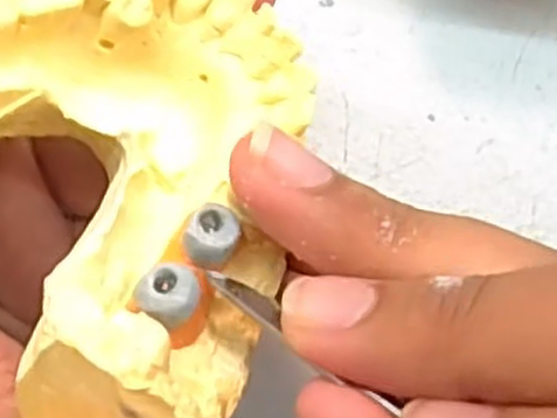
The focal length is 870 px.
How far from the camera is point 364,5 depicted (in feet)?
0.568

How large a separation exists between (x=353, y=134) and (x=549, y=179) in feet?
0.137

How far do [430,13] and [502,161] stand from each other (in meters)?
0.034

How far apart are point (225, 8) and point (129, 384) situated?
0.057 metres

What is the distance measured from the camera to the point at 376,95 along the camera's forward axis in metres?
0.176

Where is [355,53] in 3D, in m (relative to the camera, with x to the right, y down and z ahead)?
(0.016, -0.032, 0.175)

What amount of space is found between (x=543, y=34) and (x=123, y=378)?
11.7 centimetres

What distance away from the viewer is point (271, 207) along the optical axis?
0.106 metres

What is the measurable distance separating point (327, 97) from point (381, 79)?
0.038 ft

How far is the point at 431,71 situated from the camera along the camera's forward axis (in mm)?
175

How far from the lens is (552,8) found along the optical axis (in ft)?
0.560

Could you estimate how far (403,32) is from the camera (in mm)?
174

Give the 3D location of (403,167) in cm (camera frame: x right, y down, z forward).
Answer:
(2.6, -0.9, 17.9)

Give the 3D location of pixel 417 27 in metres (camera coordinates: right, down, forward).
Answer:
(0.028, -0.037, 0.173)

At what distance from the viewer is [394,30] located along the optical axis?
0.570ft

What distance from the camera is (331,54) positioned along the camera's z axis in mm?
175

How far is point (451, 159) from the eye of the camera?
0.585 ft
